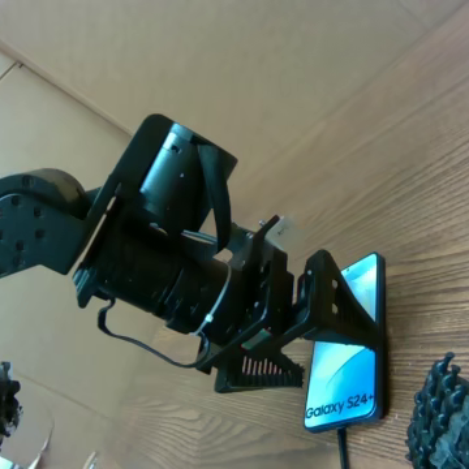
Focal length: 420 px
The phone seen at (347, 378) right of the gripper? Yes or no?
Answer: Yes
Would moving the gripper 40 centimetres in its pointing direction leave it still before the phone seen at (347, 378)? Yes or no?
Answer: No
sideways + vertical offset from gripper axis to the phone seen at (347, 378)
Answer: Right 10.0 centimetres; down 16.9 centimetres
